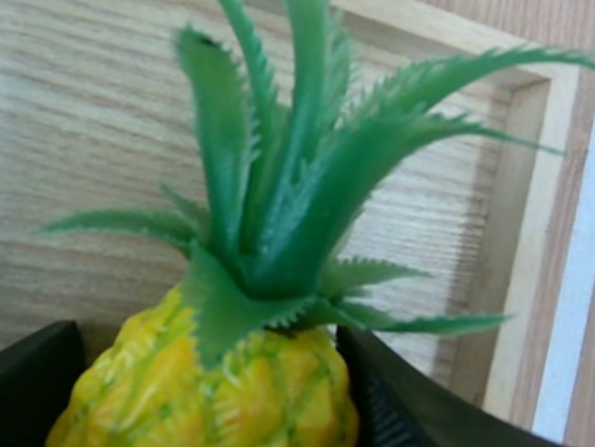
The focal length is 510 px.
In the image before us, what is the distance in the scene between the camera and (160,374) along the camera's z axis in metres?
0.079

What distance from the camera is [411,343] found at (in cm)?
14.3

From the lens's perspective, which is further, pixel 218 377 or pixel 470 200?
pixel 470 200

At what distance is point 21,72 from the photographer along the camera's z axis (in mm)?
115

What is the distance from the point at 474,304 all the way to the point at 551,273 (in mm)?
38

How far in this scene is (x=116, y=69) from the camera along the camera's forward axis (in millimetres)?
120

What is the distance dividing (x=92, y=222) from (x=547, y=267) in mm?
137

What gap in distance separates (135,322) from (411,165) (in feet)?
0.280

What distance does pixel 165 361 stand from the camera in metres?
0.080

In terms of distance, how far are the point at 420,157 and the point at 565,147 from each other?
56 millimetres

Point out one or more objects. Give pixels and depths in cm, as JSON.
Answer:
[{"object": "tray", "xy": [3, 86], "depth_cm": 11.4}, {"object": "yellow pineapple", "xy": [211, 422], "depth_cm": 7.4}]

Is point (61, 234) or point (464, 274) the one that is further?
point (464, 274)

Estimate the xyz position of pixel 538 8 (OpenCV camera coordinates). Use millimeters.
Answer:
(75, -67, 159)

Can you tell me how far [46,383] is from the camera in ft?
0.324

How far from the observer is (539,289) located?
6.44 inches

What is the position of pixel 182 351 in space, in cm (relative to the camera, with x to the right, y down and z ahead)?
(-1.9, 2.1, 8.1)

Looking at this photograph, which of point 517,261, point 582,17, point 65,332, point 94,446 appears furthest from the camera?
point 582,17

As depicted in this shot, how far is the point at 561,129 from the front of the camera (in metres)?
0.134
